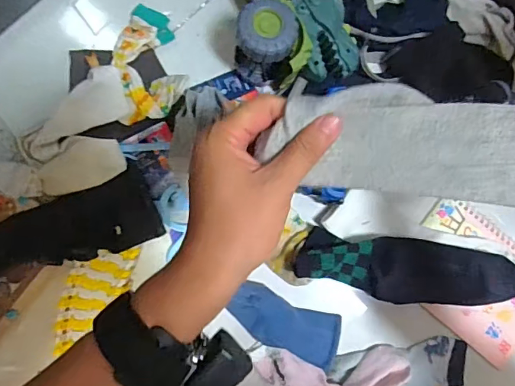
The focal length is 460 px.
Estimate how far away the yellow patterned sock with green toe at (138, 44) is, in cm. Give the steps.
Opposite edges: (138, 5), (157, 119)
Real size ≈ 12.8 cm
Apparent size = √((157 - 138)² + (119 - 5)²) = 116 px
Distance from the camera = focal length × real size / apparent size = 460 × 12.8 / 116 = 50.8 cm
